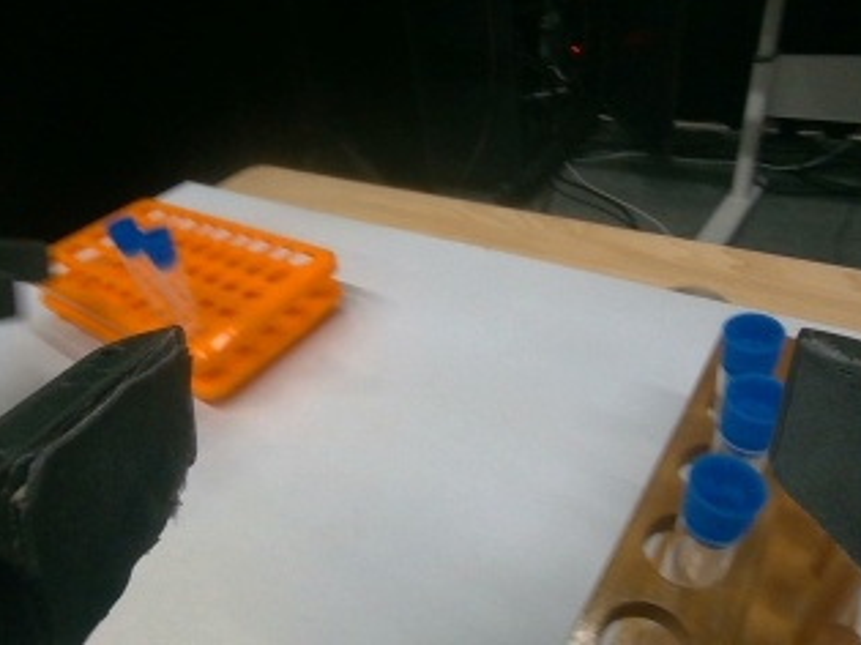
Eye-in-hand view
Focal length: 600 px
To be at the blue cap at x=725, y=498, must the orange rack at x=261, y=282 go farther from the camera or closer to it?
closer

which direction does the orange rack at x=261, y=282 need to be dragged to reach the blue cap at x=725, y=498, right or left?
right

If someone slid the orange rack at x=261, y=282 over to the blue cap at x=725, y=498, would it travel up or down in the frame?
down

